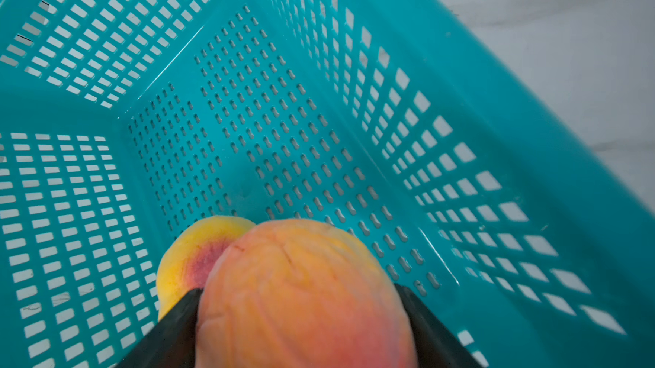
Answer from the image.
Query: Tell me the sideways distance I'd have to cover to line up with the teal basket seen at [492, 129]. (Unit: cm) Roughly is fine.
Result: 5 cm to the right.
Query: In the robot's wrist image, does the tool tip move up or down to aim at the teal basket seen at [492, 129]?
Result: Up.
